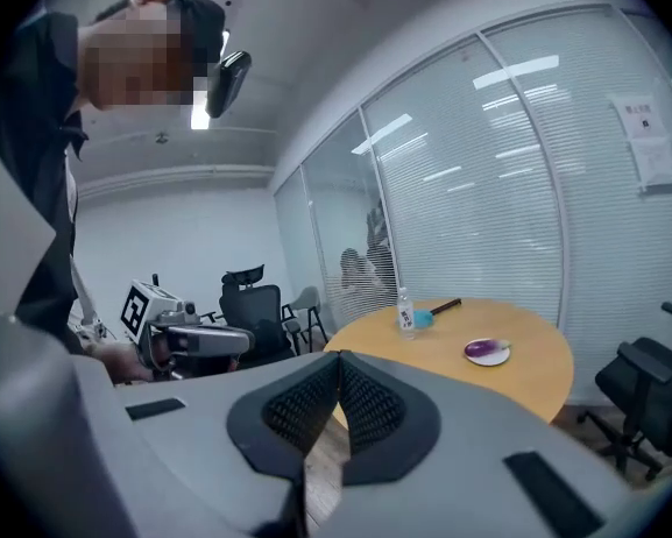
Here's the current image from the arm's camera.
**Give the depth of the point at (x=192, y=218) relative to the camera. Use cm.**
Roughly 236.8 cm from the viewpoint.

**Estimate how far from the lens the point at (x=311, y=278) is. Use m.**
2.443 m or so.

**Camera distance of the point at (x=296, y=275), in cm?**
It's 280.2 cm away.

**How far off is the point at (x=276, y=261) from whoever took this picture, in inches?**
Close to 117.1 in.

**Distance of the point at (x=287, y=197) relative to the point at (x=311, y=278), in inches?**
They're about 50.6 in apart.

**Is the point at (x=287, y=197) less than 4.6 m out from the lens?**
yes

